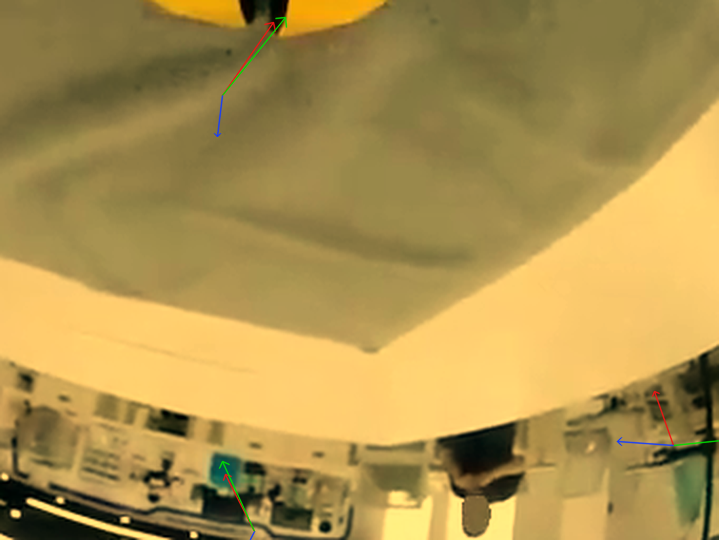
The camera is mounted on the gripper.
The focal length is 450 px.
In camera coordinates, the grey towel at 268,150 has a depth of 0.15 meters.
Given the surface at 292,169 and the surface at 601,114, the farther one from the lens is the surface at 292,169.
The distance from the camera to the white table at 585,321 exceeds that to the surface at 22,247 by 0.08 meters.
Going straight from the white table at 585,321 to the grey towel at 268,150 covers 0.29 meters.
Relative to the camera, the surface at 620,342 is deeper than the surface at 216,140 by 0.24 meters.
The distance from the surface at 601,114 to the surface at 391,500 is 2.86 meters.
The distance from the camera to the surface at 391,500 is 2.56 meters.
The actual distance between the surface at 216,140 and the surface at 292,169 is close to 0.03 meters.
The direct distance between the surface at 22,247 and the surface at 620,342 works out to 0.52 meters.
